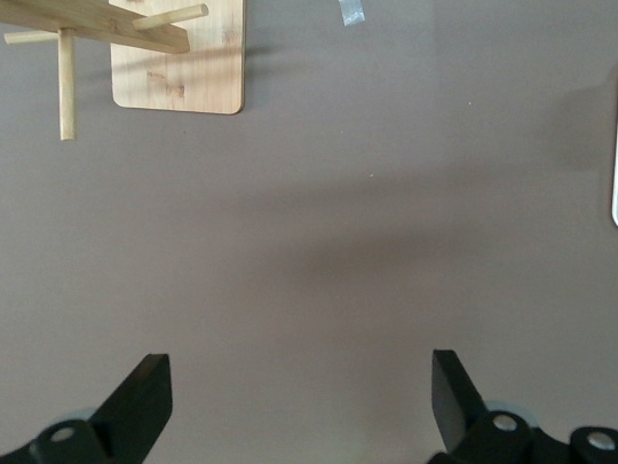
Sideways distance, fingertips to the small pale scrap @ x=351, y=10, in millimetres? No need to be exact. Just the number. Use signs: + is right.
+32
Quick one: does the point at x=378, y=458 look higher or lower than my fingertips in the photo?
lower
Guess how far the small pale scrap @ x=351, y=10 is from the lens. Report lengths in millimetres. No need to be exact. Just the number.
508
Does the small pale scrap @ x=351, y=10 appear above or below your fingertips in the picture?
above
